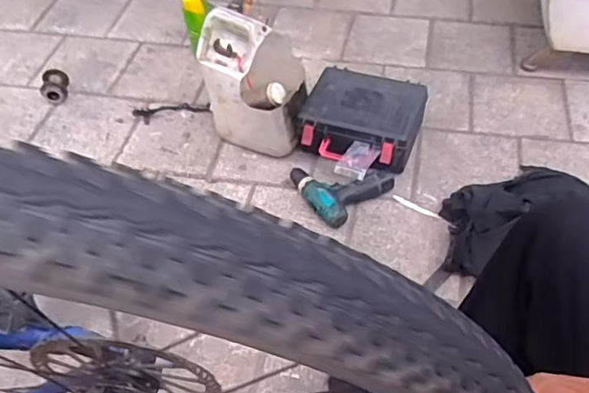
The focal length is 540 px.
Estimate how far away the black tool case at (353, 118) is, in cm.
134.6
